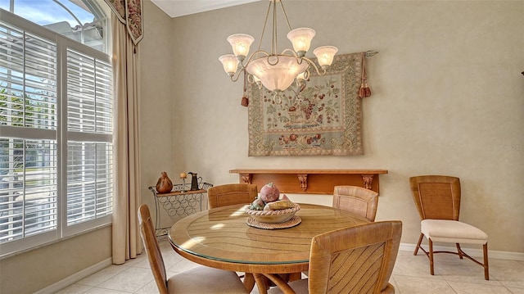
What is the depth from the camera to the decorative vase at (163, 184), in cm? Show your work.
Edge pixels: (164, 171), (164, 193)
Actual size across the line of sight ≈ 28.6 cm
Apparent size = 193 - 171 = 22 px
Focal length ≈ 270 px
Depth = focal length × actual size / apparent size = 270 × 28.6 / 22 = 351.0 cm
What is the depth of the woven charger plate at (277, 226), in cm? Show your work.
Edge pixels: (246, 224), (301, 222)
Actual size across the line of sight ≈ 34.7 cm
Apparent size = √((301 - 246)² + (224 - 222)²) = 55 px
Depth = focal length × actual size / apparent size = 270 × 34.7 / 55 = 170.3 cm
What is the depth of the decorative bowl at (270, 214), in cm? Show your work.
Edge pixels: (246, 212), (300, 207)
Actual size across the line of sight ≈ 33.4 cm
Apparent size = √((300 - 246)² + (212 - 207)²) = 54 px
Depth = focal length × actual size / apparent size = 270 × 33.4 / 54 = 167.0 cm
